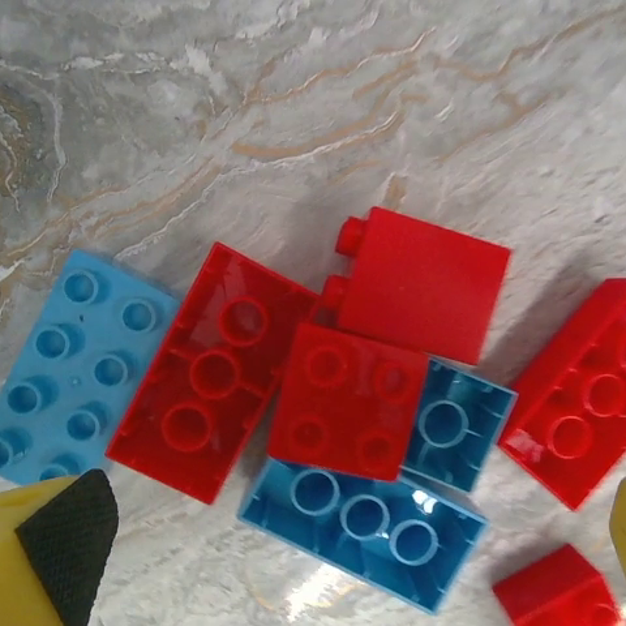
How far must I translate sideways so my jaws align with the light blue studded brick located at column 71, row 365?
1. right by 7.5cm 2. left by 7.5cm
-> 2
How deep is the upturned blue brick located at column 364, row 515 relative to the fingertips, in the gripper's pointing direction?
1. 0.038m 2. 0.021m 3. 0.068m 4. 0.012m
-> 1
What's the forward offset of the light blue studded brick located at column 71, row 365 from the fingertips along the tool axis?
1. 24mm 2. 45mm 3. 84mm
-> 2
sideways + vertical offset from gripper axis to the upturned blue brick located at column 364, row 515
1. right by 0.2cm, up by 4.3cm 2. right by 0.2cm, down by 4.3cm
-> 2
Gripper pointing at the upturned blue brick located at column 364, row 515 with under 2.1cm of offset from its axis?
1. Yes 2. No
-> 2
